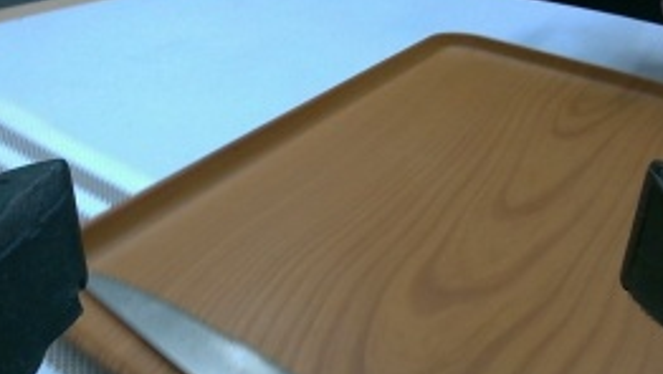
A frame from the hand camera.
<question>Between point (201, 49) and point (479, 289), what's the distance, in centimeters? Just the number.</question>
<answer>29.2</answer>
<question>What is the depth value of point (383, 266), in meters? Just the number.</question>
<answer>0.220</answer>
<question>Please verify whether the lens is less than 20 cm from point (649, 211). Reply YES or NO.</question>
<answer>YES</answer>
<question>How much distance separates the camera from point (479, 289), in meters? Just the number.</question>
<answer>0.214</answer>
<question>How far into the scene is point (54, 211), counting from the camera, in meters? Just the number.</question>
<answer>0.077</answer>
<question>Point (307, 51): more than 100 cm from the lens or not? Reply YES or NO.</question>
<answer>NO</answer>
